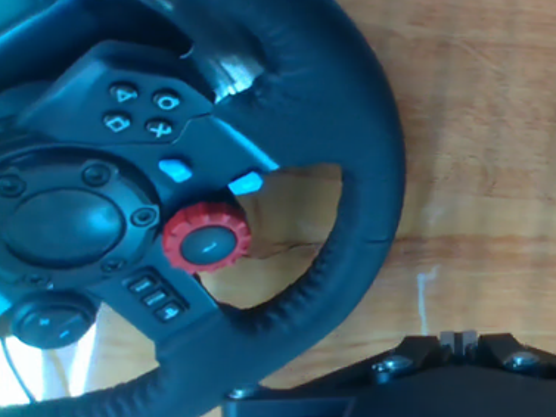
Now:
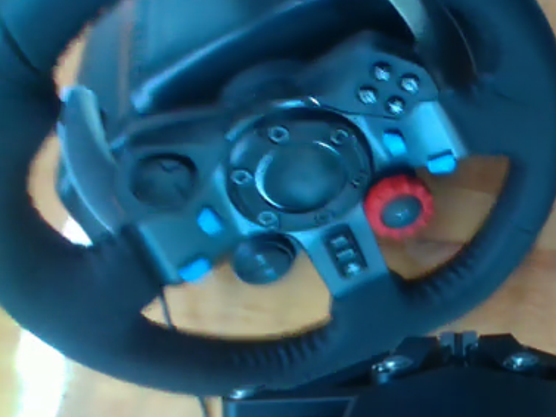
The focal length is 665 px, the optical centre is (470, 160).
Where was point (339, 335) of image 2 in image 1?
[174, 381]
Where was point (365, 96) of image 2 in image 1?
[113, 124]
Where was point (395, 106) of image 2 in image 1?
[159, 130]
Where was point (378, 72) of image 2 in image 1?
[117, 95]
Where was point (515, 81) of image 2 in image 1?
[303, 80]
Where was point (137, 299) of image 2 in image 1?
out of view
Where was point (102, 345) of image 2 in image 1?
out of view
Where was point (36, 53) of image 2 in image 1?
out of view
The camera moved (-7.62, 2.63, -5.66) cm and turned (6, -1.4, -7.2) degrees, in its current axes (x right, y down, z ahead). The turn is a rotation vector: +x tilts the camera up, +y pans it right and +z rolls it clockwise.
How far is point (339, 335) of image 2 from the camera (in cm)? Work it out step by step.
Match in image 1: (174, 381)
Lens distortion: small
Without the rotation = (174, 381) rotated by (-6, 1.4, 7.2) degrees = (152, 419)
Shift in x = 152 - 339 = -187 px
Pixels from centre = 152 - 470 = -318 px
Depth = (focal length * move right - pixels from centre * move ahead) / shift = (665 * (-7.62) - (-318) * (-5.66)) / (-187) = (-5067.3 - 1799.88) / (-187) = -6867.18 / (-187) = 36.7 cm
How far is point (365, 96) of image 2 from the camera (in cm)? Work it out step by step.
Match in image 1: (113, 124)
Lens distortion: small
Without the rotation = (113, 124) rotated by (-6, 1.4, 7.2) degrees = (138, 151)
Shift in x = 138 - 365 = -227 px
Pixels from centre = 138 - 470 = -332 px
Depth = (focal length * move right - pixels from centre * move ahead) / shift = (665 * (-7.62) - (-332) * (-5.66)) / (-227) = (-5067.3 - 1879.12) / (-227) = -6946.42 / (-227) = 30.6 cm
